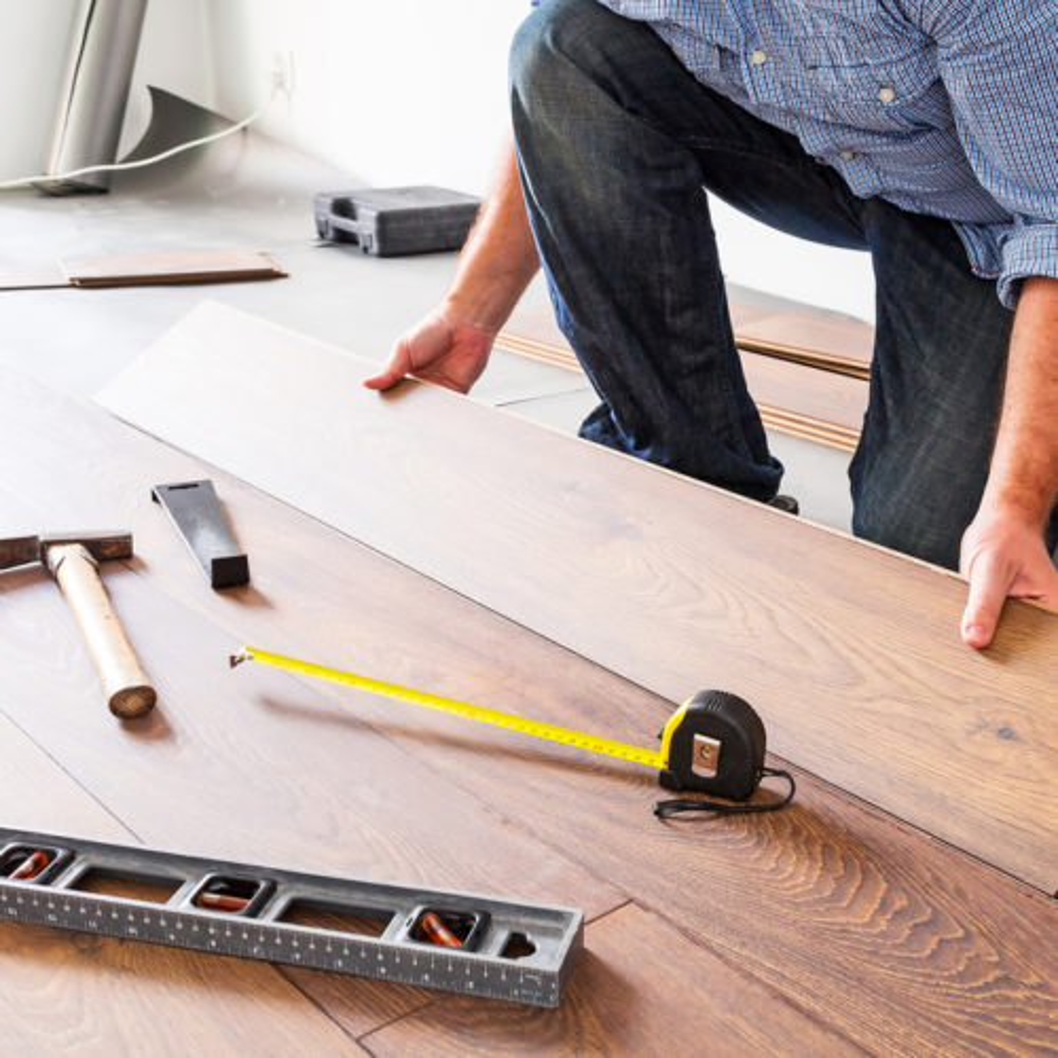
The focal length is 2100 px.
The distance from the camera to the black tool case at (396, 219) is 345.6cm.
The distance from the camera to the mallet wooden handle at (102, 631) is 169.9cm.
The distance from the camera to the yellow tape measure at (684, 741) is 154.6cm.
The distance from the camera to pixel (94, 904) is 141.0cm.
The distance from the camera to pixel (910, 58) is 174.1cm.
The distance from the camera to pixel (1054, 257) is 166.4cm.
